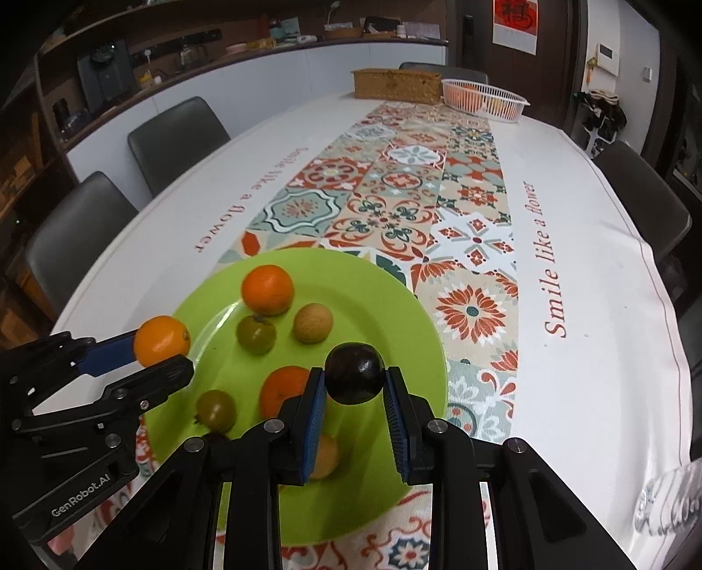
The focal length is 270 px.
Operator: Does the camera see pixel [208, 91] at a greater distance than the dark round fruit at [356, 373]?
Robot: yes
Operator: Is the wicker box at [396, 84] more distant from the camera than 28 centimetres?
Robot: yes
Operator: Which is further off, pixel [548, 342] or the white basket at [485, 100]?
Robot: the white basket at [485, 100]
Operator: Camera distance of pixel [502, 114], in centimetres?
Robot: roughly 53.6 centimetres
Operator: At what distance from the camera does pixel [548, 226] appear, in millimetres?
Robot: roughly 266 millimetres
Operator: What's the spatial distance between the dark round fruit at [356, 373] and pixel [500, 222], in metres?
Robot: roughly 0.262 metres
